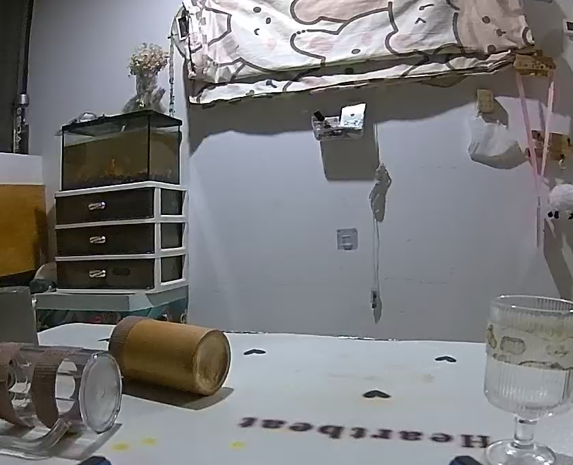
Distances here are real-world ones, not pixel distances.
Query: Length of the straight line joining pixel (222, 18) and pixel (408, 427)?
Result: 1.33 meters
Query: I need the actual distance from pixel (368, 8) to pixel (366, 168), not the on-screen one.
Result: 0.45 meters
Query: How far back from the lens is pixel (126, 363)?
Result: 0.52 meters
